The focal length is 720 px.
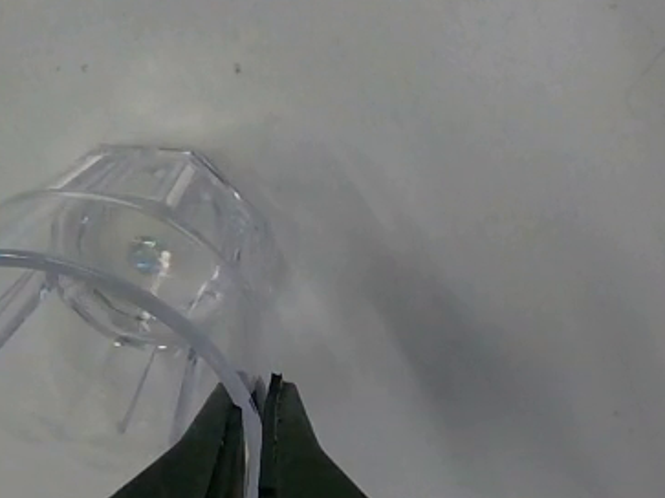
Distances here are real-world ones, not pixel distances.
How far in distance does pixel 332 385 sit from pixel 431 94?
9.9 centimetres

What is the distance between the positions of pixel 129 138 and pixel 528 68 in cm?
11.0

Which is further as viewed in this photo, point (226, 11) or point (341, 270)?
point (341, 270)

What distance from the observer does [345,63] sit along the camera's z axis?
0.195 meters

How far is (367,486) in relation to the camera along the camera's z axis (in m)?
0.256

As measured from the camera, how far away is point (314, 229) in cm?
21.4

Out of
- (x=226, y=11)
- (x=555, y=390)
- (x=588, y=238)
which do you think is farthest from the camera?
(x=555, y=390)

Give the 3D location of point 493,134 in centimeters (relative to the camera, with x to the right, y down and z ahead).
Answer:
(4.4, -3.1, 20.2)

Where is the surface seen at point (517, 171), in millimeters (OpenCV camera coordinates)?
(51, -21, 207)

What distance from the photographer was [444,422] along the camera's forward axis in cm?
24.3

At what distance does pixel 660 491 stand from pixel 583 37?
0.530 ft

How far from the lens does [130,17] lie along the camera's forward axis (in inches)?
7.48

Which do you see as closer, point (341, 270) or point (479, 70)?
point (479, 70)

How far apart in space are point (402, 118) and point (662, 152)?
0.235 feet

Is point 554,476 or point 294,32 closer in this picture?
point 294,32

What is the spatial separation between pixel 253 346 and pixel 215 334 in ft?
0.073

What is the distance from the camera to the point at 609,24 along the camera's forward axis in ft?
0.625

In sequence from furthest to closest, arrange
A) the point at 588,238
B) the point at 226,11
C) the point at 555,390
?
the point at 555,390, the point at 588,238, the point at 226,11

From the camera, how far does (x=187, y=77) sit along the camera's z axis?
0.196 meters

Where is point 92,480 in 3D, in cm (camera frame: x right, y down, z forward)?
(-8.7, 8.4, 25.1)

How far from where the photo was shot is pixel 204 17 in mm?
190

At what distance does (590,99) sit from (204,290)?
119mm

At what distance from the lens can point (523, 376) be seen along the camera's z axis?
235 mm
